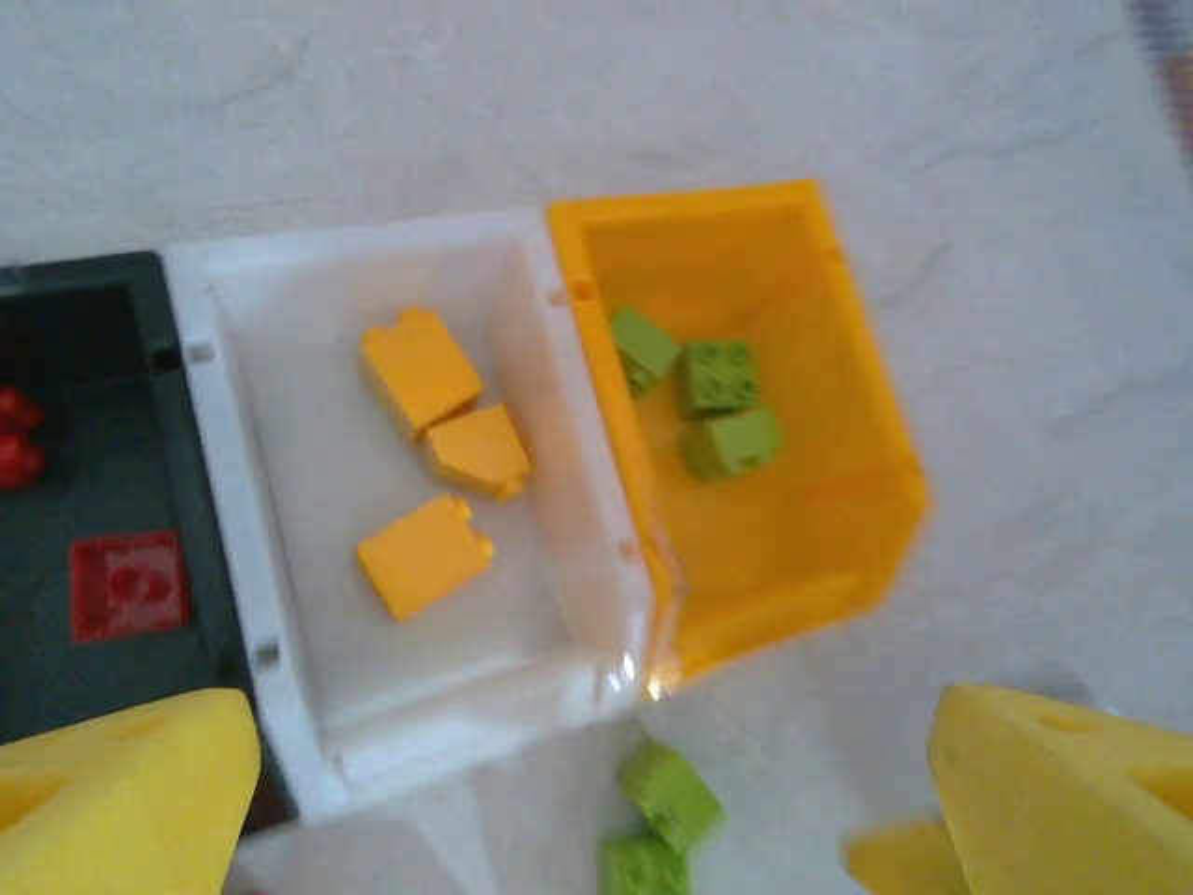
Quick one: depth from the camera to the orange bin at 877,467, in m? roughly 0.289 m
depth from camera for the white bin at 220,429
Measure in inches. roughly 8.2 in
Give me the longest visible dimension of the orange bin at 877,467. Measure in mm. roughly 181 mm
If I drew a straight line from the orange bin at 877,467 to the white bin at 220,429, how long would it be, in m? roughly 0.235 m
